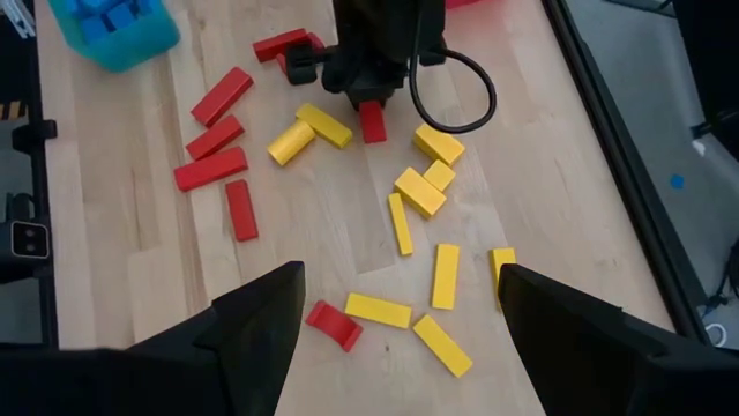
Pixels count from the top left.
Operator: Checking: how far is pixel (246, 343) from my camera right now?
Robot: 6.5 cm
Operator: Checking: how far is pixel (679, 131) from my camera right now?
Robot: 137.1 cm
Operator: Checking: how far is pixel (171, 268) from my camera right now?
Robot: 46.3 cm
Operator: Checking: how far is pixel (143, 318) from my camera right now?
Robot: 45.1 cm
